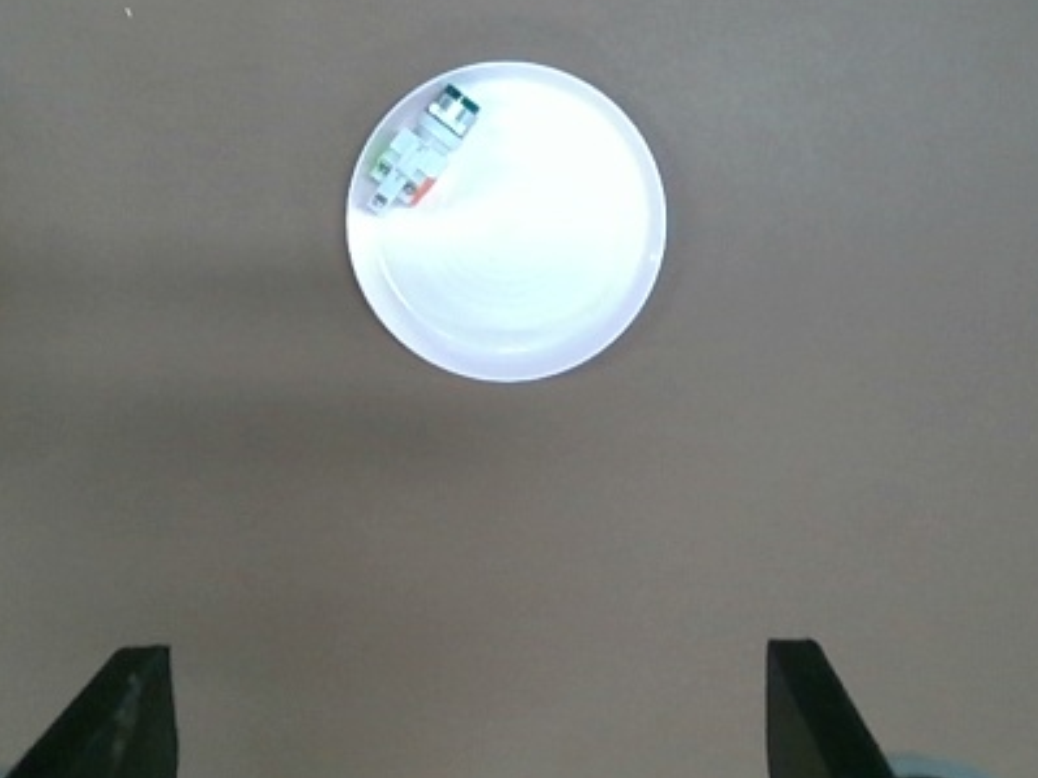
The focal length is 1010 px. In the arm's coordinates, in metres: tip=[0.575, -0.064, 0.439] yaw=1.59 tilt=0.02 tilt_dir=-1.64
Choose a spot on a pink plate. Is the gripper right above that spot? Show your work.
Pink plate: at (545, 266)
Going straight down, the gripper lands at: (527, 311)
Gap right in the picture ≈ 0.011 m
Gap up in the picture ≈ 0.027 m
Picture right, in the arm's axes = (cos(yaw), sin(yaw)) = (cos(1.59), sin(1.59)) = (-0.019, 1.000)
Picture up, in the arm's axes = (-sin(yaw), cos(yaw)) = (-1.000, -0.019)
Move = gap right × picture right + gap up × picture up = 0.011 × (-0.019, 1.000) + 0.027 × (-1.000, -0.019) = (-0.027, 0.010) m
New position = tip + move = (0.575, -0.064) + (-0.027, 0.010) = (0.548, -0.054) m
Length of the move = √((-0.027)² + 0.010²) = 0.029 m
Lined up (within 0.02 m)? 0.029 ≥ 0.02, so no
